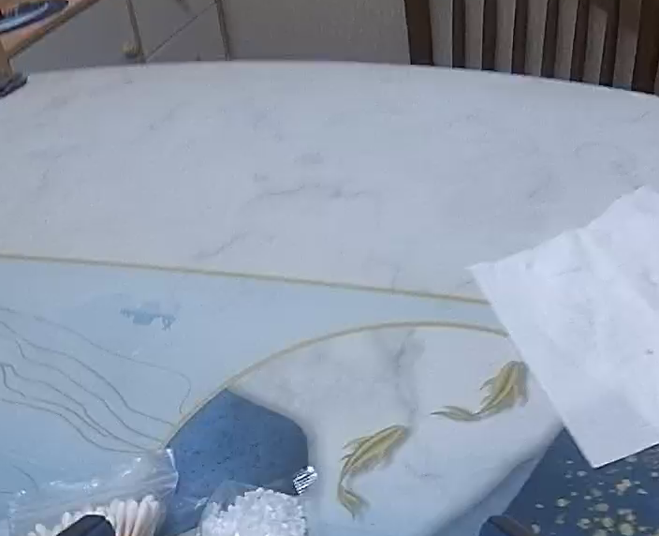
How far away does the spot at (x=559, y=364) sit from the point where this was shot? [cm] 32.4 centimeters.
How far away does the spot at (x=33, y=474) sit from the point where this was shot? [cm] 29.9 centimeters.
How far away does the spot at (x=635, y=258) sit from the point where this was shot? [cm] 38.0 centimeters.
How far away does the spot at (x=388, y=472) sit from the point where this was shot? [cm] 28.7 centimeters.
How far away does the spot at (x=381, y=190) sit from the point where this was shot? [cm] 45.7 centimeters.
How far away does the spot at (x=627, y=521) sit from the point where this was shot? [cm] 25.5 centimeters.
